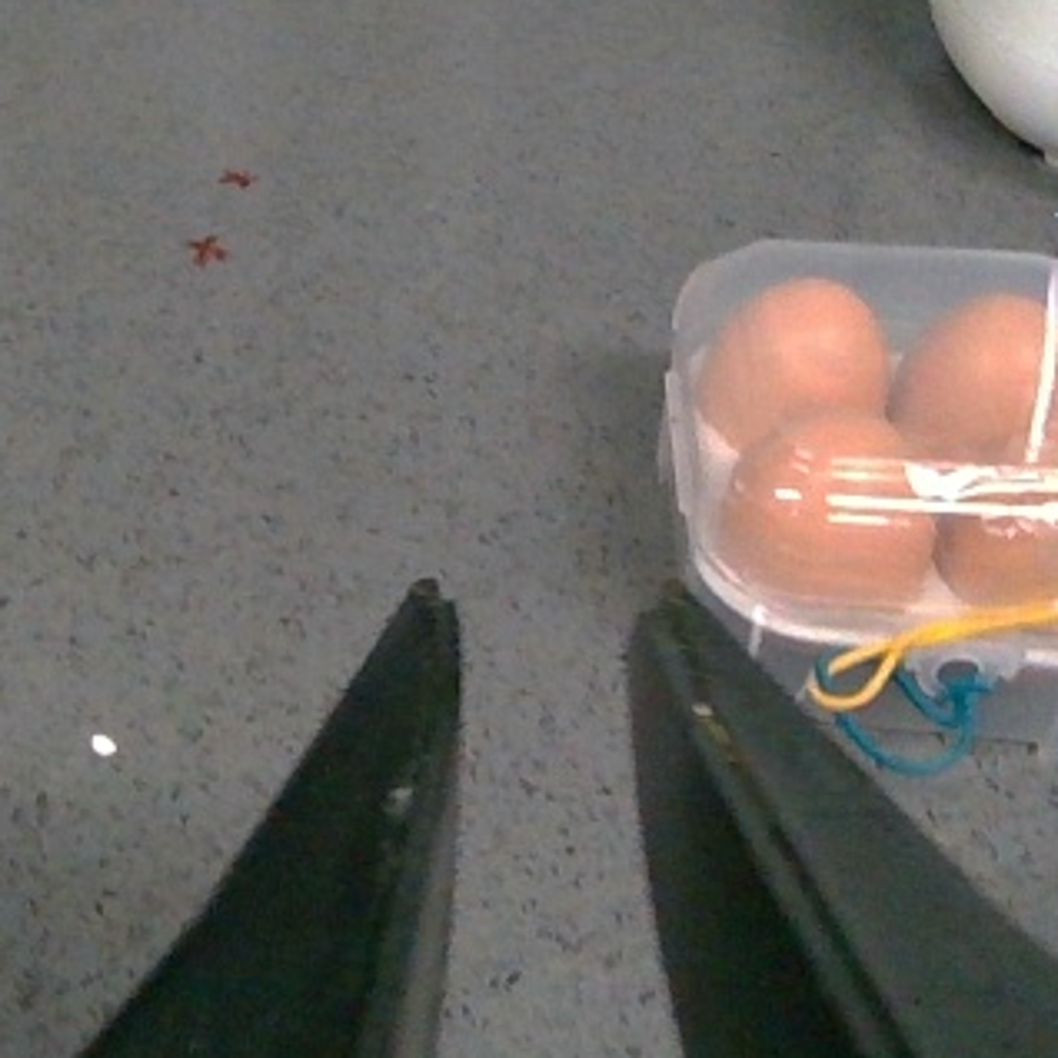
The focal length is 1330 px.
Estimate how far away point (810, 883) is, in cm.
6.8
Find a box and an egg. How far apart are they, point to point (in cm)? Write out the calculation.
Box: at (926, 447), depth ≈ 26.2 cm
Egg: at (800, 347), depth ≈ 29.0 cm
Offset across the image ≈ 2.6 cm
Depth offset = 29.0 − 26.2 = 2.8 cm
Straight-line distance = √(offset across the image² + depth offset²) = √(2.6² + 2.8²) = 3.8 cm
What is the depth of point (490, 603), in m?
0.30
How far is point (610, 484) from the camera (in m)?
0.34
